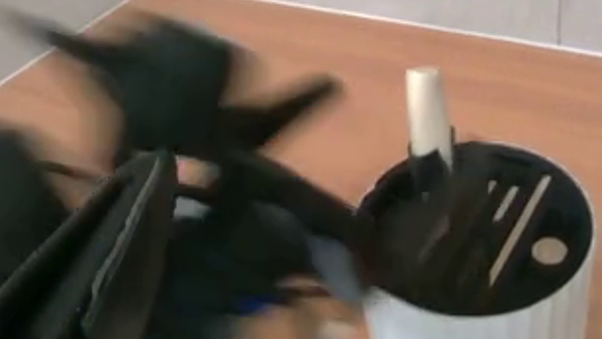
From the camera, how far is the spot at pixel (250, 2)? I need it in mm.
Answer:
Approximately 1104mm
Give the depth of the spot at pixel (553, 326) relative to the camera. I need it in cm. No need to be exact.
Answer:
Approximately 37cm
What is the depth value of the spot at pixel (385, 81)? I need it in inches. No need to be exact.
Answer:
Approximately 35in
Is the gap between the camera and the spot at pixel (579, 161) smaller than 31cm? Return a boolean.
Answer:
False
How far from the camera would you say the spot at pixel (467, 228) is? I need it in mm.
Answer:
Approximately 404mm
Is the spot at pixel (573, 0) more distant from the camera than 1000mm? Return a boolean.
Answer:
False
